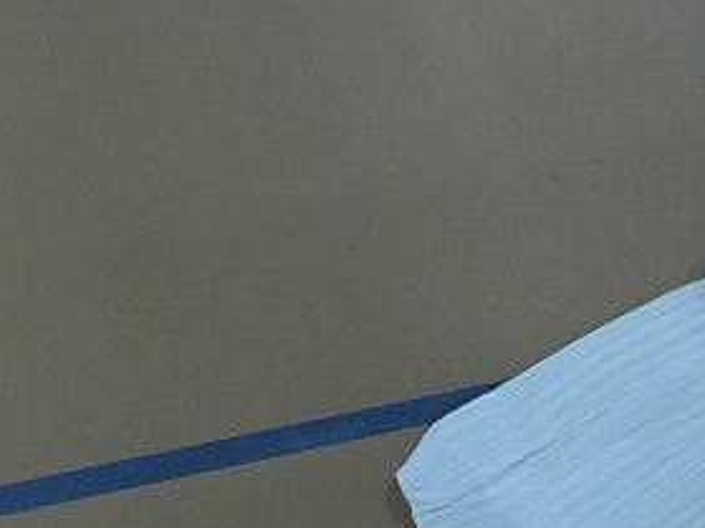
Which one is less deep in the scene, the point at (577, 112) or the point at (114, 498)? Closer: the point at (114, 498)
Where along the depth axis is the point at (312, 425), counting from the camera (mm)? The camera is 418 mm from the point at (312, 425).
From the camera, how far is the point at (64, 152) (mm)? About 420 mm.
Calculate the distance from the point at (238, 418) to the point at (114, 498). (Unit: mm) They're about 51 mm apart.
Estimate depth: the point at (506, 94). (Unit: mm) About 457 mm from the camera.
